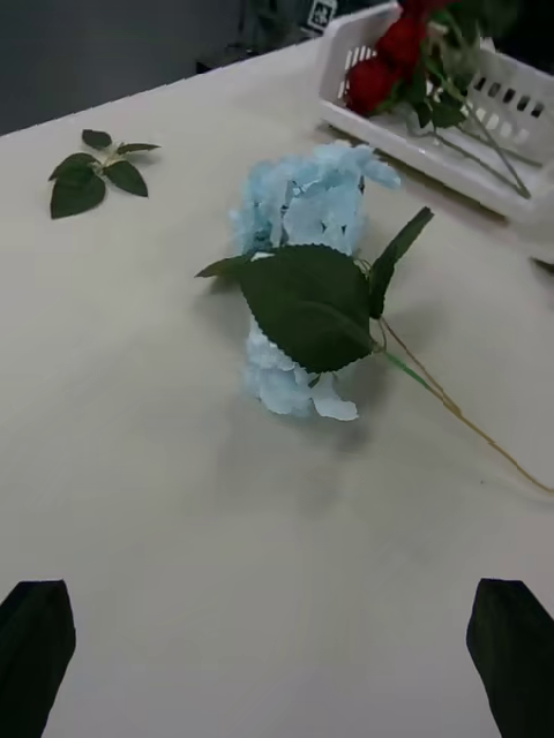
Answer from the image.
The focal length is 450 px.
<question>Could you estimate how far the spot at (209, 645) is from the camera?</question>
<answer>0.246 m.</answer>
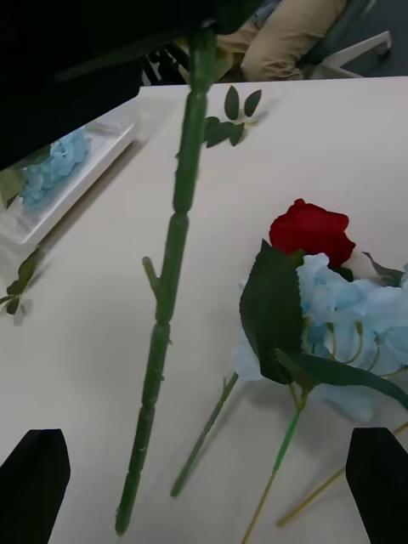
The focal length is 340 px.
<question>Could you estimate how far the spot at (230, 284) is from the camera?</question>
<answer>0.400 m.</answer>
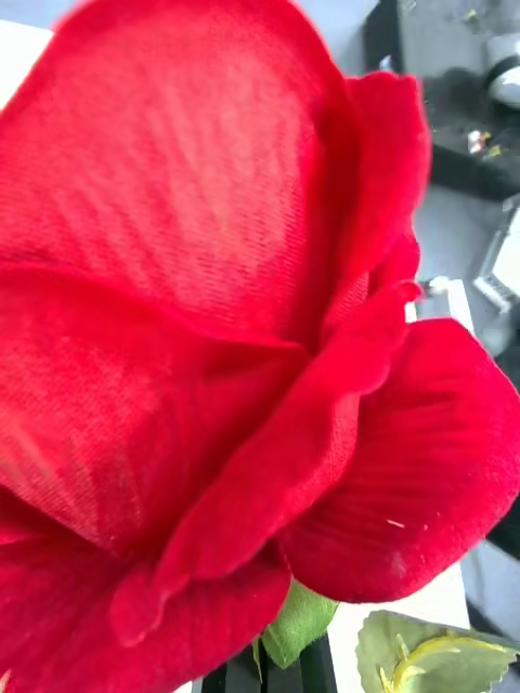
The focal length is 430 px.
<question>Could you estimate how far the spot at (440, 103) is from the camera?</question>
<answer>1.410 m.</answer>
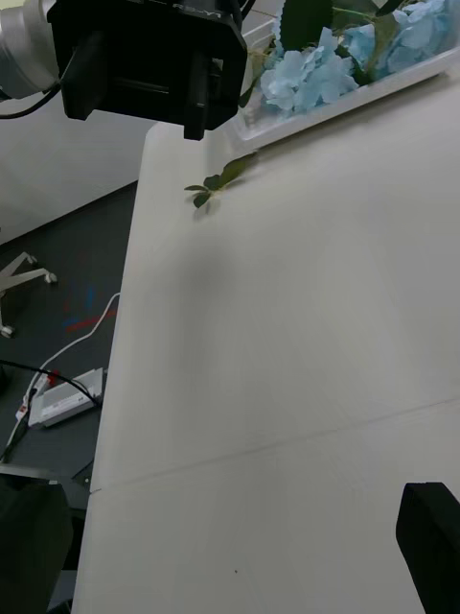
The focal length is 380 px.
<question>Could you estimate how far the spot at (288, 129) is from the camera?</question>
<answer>0.590 m.</answer>
